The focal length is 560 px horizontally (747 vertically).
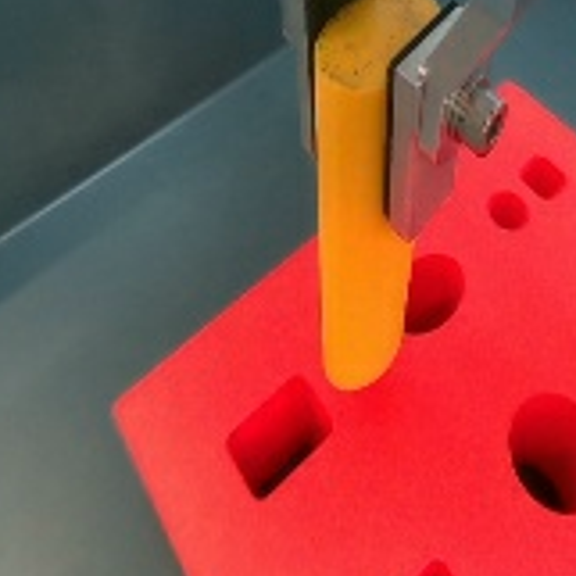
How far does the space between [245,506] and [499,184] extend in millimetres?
157

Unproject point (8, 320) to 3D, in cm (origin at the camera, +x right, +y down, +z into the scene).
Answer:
(-14.5, 1.3, 30.7)

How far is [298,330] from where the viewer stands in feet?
0.747

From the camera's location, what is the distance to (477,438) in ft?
0.652

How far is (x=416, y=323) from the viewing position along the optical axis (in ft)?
0.849

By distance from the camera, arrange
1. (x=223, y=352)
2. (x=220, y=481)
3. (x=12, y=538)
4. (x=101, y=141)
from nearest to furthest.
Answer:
(x=220, y=481) → (x=223, y=352) → (x=12, y=538) → (x=101, y=141)

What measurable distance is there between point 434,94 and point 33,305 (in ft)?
0.857

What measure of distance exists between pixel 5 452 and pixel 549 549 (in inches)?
9.31

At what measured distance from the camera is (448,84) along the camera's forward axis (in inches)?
4.20

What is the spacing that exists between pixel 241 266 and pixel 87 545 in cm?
12.6

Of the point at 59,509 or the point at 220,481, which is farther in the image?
the point at 59,509

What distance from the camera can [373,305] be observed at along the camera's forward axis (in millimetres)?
169

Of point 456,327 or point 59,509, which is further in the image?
point 59,509

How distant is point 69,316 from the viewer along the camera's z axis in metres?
0.305

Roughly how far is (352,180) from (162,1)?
24.3 cm

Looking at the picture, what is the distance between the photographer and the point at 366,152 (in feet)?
0.420

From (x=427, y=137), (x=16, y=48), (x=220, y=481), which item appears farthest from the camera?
(x=16, y=48)

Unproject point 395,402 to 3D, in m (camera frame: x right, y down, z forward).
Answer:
(0.041, 0.033, 0.209)

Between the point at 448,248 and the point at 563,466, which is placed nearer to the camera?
the point at 563,466

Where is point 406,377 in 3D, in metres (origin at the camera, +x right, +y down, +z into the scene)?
(0.046, 0.026, 0.213)

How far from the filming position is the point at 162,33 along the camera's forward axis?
0.341m

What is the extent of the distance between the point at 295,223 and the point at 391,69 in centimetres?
20.4

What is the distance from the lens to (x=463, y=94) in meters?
0.107
